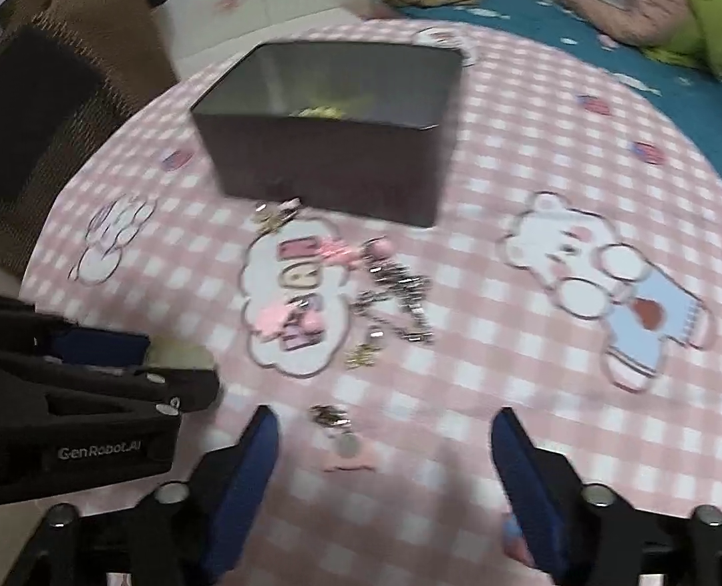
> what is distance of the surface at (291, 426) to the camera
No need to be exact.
17 centimetres
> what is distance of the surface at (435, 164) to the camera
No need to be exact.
19 centimetres
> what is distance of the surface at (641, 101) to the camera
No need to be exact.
28 centimetres
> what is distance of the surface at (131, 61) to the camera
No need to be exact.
65 centimetres
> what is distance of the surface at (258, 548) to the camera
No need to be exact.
15 centimetres
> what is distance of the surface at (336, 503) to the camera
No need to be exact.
15 centimetres
